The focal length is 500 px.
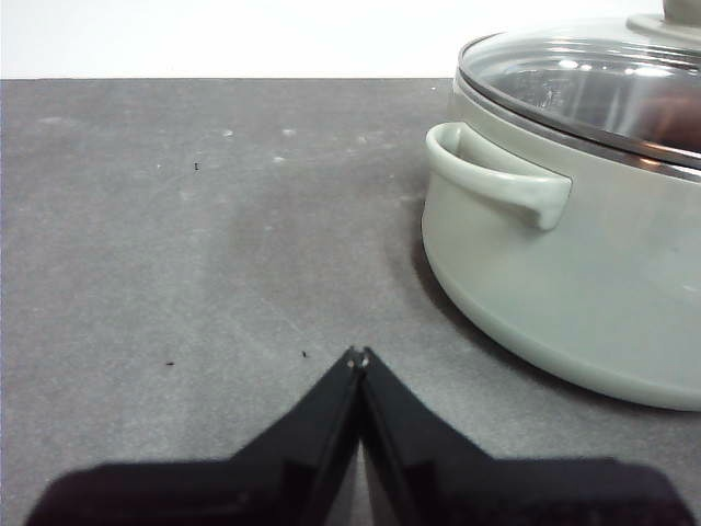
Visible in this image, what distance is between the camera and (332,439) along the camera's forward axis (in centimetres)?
8.6

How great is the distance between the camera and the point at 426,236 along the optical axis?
0.313 m

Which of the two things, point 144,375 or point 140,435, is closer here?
point 140,435

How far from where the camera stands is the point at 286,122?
22.07 inches

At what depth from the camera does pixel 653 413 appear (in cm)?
25.9

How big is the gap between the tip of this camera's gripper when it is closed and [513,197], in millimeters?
107

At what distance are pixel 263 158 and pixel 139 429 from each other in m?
0.304

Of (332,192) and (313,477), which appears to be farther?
(332,192)

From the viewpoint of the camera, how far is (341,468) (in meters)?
0.098

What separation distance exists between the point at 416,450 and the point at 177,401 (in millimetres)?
198

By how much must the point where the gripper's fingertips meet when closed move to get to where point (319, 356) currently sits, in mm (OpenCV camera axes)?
(-22, 25, 144)

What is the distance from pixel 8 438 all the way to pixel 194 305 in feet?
0.369

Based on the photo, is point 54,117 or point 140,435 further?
point 54,117

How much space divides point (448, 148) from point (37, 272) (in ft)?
0.880

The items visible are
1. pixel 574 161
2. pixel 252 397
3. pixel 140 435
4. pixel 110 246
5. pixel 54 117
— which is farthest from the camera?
pixel 54 117

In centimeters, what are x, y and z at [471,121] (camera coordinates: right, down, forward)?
(5.5, -7.0, 24.3)

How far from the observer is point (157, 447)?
227 mm

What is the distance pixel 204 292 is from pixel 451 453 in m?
0.262

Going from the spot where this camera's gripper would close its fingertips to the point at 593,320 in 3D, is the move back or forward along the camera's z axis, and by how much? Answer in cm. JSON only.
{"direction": "forward", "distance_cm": 8.8}

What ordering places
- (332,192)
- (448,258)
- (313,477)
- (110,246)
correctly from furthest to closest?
(332,192) > (110,246) > (448,258) > (313,477)

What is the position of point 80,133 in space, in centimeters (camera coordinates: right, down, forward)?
(-27.7, -13.0, 49.9)

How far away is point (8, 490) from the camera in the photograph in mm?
207

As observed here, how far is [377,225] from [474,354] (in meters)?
0.146

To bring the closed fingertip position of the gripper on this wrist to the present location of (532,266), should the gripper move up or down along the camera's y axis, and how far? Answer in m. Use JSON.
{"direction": "up", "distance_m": 0.025}

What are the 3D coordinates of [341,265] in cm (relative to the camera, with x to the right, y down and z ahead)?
(-1.2, 0.1, 34.7)

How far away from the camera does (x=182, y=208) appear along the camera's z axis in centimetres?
39.5

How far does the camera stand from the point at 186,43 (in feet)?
2.131
